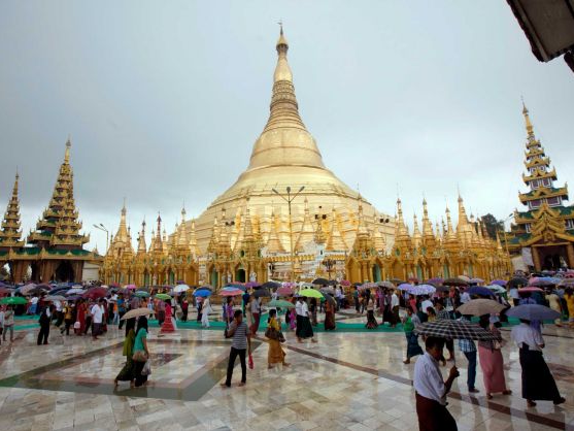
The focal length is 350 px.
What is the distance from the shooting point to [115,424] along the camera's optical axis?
5371mm

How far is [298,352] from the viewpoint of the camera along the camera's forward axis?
10249 mm

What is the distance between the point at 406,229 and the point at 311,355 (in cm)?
2097

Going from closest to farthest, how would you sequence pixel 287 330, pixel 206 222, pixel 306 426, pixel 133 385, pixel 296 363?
pixel 306 426 < pixel 133 385 < pixel 296 363 < pixel 287 330 < pixel 206 222

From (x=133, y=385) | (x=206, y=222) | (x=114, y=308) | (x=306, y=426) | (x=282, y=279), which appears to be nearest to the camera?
(x=306, y=426)

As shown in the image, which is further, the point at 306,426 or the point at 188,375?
the point at 188,375

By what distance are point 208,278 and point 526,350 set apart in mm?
23387

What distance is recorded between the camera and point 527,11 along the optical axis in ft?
10.9

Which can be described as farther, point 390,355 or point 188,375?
point 390,355

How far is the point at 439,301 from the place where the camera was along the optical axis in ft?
41.8

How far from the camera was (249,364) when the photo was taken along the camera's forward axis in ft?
27.3

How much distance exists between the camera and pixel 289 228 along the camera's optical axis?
1272 inches

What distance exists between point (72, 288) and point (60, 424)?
19.8 meters

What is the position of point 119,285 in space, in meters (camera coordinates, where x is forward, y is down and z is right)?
(29.42, 5.88, -14.23)

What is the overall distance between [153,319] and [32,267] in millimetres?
39299

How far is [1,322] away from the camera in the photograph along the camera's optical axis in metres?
11.6

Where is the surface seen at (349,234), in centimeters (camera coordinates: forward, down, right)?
(3184, 169, 557)

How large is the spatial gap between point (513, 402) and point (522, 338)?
112 centimetres

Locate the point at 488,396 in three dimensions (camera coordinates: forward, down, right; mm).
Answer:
(6315, 3147, 3507)

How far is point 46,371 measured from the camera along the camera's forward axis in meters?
8.47

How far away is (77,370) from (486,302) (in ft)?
30.6

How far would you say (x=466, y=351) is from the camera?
6.63 m

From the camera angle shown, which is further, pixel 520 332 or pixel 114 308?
pixel 114 308
